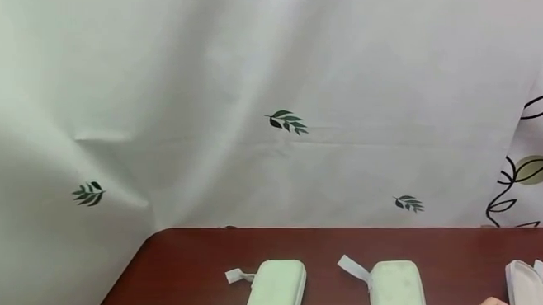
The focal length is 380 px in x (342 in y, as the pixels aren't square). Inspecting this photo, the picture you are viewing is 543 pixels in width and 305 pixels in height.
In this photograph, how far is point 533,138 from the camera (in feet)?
1.750

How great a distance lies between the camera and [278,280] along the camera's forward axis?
1.927 feet

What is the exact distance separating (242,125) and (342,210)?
0.253 metres

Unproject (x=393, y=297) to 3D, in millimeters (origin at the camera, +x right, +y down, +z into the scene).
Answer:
(173, 238, 526)

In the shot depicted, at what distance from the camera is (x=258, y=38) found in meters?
0.515

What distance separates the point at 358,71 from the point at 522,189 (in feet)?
1.256

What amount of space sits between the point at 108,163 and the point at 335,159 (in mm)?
350

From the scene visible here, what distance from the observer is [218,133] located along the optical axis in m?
0.628

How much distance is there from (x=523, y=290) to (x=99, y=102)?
0.684 meters

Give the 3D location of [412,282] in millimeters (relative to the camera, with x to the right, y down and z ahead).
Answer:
(210, 223, 542)

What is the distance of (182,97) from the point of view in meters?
0.588

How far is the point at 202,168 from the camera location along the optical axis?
684mm

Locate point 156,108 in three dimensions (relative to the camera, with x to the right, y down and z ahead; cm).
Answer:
(-15.4, -6.7, 60.4)

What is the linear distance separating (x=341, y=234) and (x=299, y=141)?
25.3 centimetres

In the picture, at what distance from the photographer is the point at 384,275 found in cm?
56.4

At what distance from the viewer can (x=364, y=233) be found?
73.4 centimetres

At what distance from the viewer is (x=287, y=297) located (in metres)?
0.565
